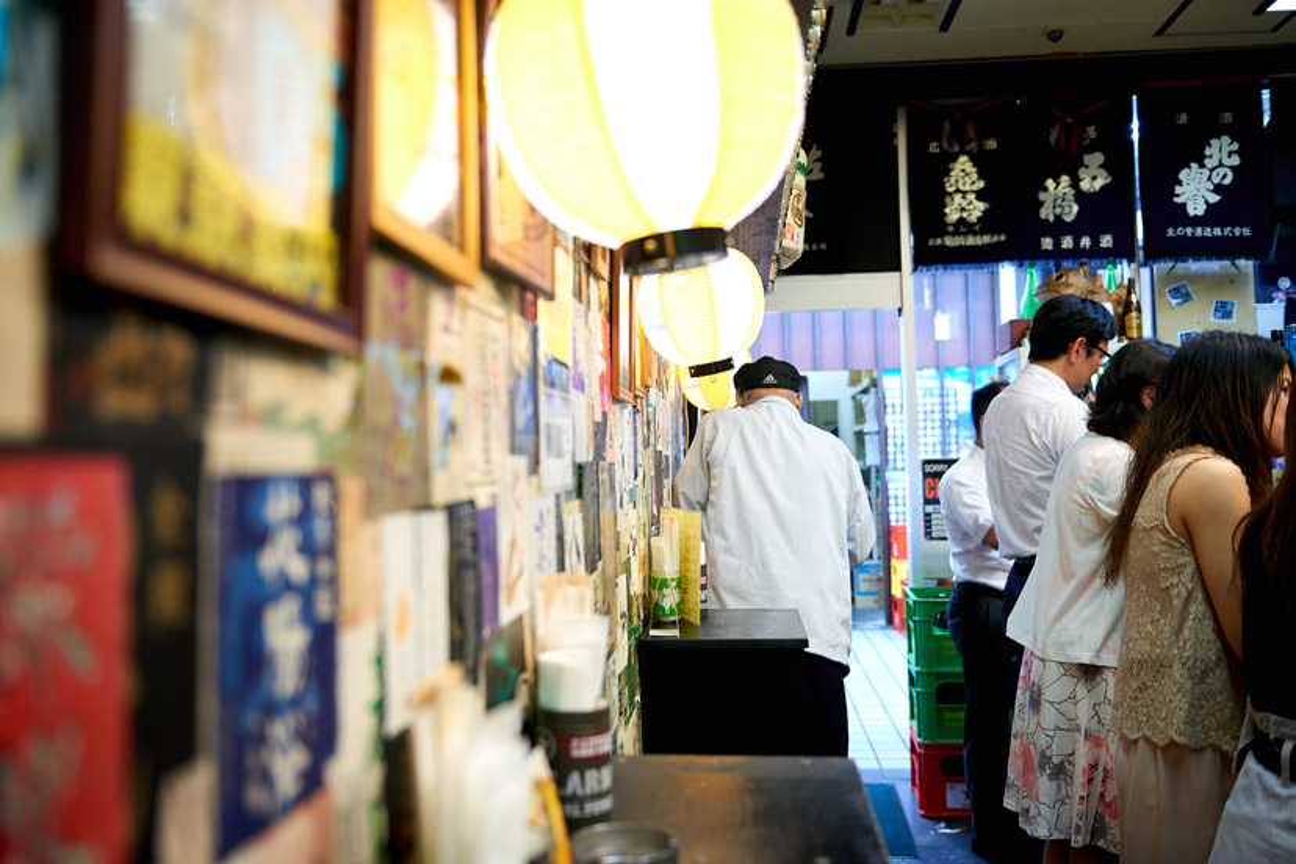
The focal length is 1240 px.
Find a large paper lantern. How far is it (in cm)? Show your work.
Position in the image: (703, 310)
Endpoints: (644, 329), (764, 291)
Span in pixels = √((764 - 644)² + (329 - 291)²) = 126 px
Actual span ≈ 32.1 cm
Distance = focal length × actual span / span in pixels = 1240 × 32.1 / 126 = 315.9 cm
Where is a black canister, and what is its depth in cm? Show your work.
Position in the image: (579, 763)
Endpoints: (570, 712), (590, 824)
Span in pixels = √((590 - 570)² + (824 - 712)²) = 114 px
Actual span ≈ 16.6 cm
Distance = focal length × actual span / span in pixels = 1240 × 16.6 / 114 = 180.6 cm
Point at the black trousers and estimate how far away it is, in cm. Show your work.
Position in the image: (825, 708)
Endpoints: (824, 658), (827, 755)
Span in pixels = √((827 - 824)² + (755 - 658)²) = 97 px
Actual span ≈ 28.3 cm
Distance = focal length × actual span / span in pixels = 1240 × 28.3 / 97 = 361.8 cm
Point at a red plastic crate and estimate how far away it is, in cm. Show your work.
Position in the image: (938, 778)
Endpoints: (911, 727), (952, 814)
Span in pixels = √((952 - 911)² + (814 - 727)²) = 96 px
Actual span ≈ 33.6 cm
Distance = focal length × actual span / span in pixels = 1240 × 33.6 / 96 = 434.0 cm
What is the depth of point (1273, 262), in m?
5.931
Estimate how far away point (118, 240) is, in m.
1.367
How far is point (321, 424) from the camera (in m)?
1.554
